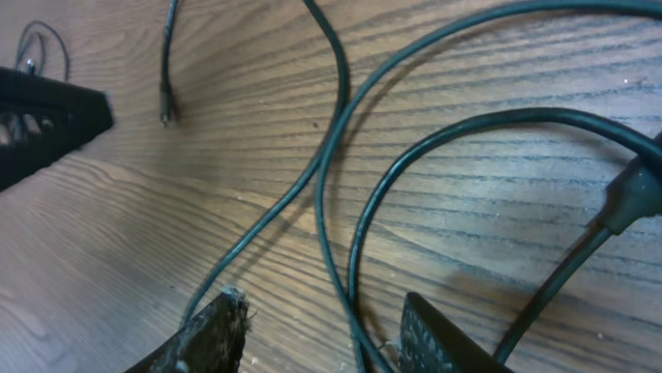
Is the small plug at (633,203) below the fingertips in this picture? no
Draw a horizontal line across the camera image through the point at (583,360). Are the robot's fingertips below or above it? above
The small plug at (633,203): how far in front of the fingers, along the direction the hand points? 1.3 centimetres
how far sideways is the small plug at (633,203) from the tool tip 8.8 centimetres right
